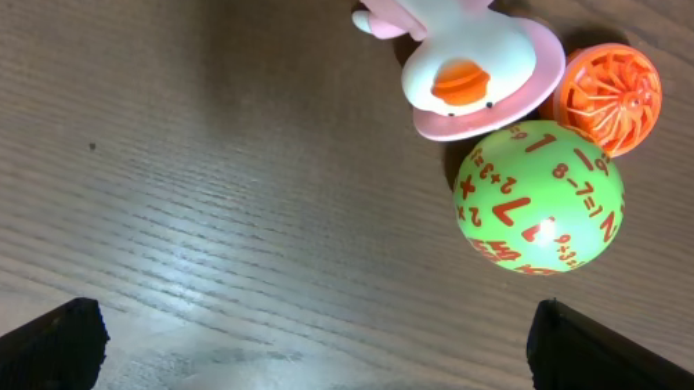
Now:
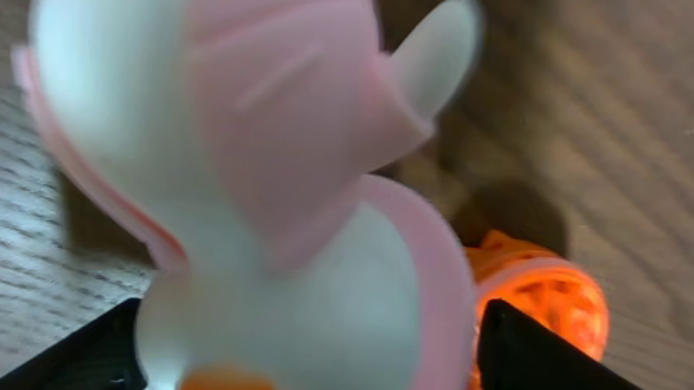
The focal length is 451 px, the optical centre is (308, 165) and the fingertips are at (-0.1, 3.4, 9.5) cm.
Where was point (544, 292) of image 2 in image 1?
[610, 62]
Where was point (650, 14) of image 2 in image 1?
out of view
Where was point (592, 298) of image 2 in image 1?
[643, 64]
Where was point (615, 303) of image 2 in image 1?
[684, 96]
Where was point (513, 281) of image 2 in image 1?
[589, 56]
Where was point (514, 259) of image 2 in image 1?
[589, 47]
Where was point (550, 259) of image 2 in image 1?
[612, 43]
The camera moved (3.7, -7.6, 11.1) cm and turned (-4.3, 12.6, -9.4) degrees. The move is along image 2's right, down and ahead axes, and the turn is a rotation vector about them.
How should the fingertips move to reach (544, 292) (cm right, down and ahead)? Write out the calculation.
In image 1: (610, 62)
Lens distortion: small
Without the rotation = (610, 62) rotated by (4.3, -12.6, 9.4) degrees = (500, 78)
Parallax in y = 78 - 292 = -214 px
Pixels from centre = 78 - 165 = -87 px
Depth = (focal length * move down - pixels from centre * move ahead) / parallax = (451 * (-7.6) - (-87) * 11.1) / (-214) = (-3427.6 - (-965.7)) / (-214) = -2461.9 / (-214) = 11.5 cm
Right of the camera = (x - centre x) * depth / focal length = (544 - 308) * 11.5 / 451 = 6.0 cm
Down from the camera = (y - centre y) * depth / focal length = (292 - 165) * 11.5 / 451 = 3.2 cm
From the fingertips = (right, down, depth) - fingertips = (6.0, 3.2, 11.5) - (-0.1, 3.4, 9.5) = (6.1, -0.2, 2.0) cm
Would the fingertips close on that exact spot? no
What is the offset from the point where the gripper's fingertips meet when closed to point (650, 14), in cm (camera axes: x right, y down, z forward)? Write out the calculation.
In image 1: out of view, so can't triangulate
Depth ~ 12.8 cm
Right of the camera ~ 9.9 cm
Down from the camera ~ -4.3 cm
From the fingertips = (right, down, depth) - fingertips = (9.9, -4.3, 12.8) - (-0.1, 3.4, 9.5) = (10.0, -7.7, 3.3) cm
Would the fingertips close on that exact spot? no
